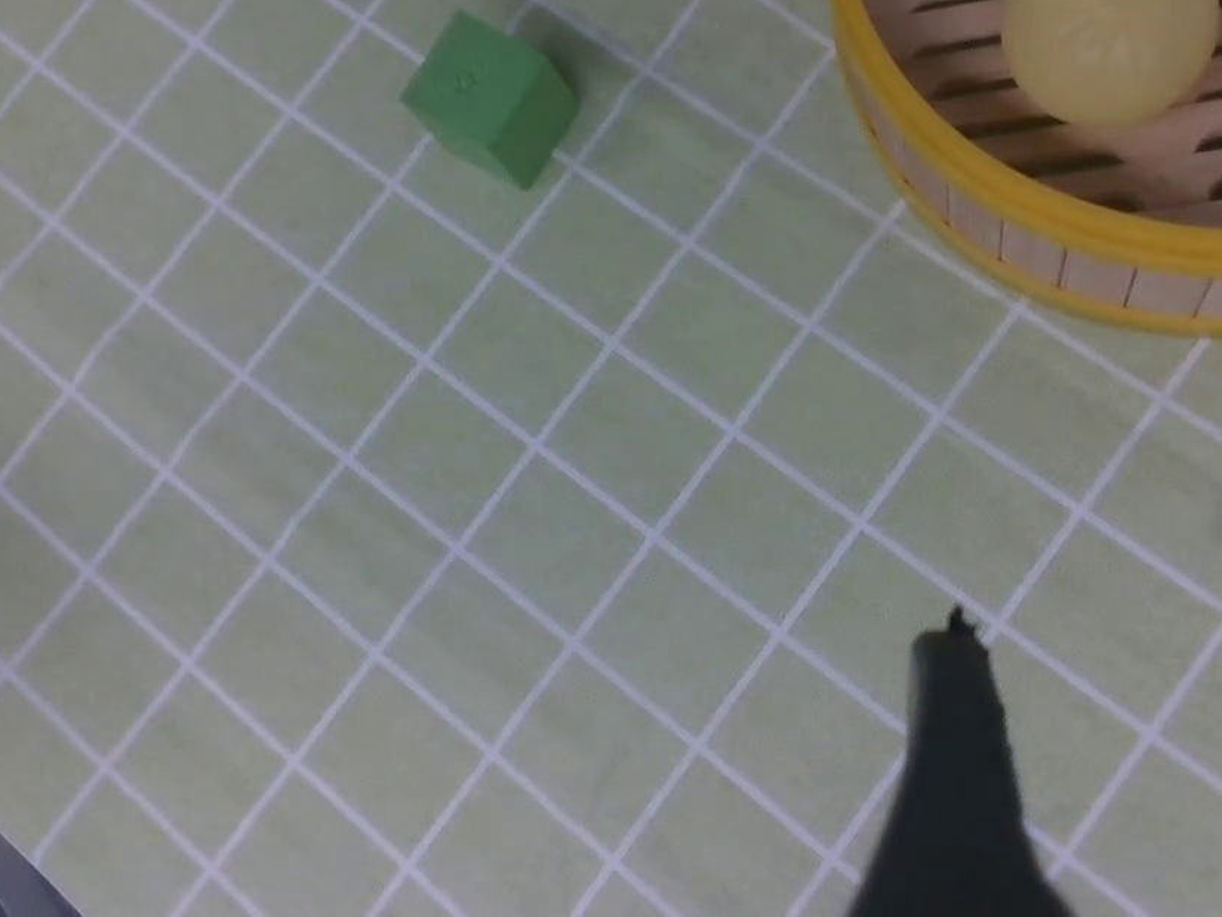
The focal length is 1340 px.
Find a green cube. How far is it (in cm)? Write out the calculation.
Position in the image: (491, 99)
Endpoints: (425, 58), (559, 142)
Span in the image = sqrt((559 - 425)^2 + (142 - 58)^2) = 158 px
Physical span: about 4.8 cm
Depth = focal length * physical span / span in the image = 1340 * 4.8 / 158 = 40.7 cm
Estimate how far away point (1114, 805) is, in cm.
35.9
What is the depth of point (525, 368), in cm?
42.1
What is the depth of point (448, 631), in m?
0.408
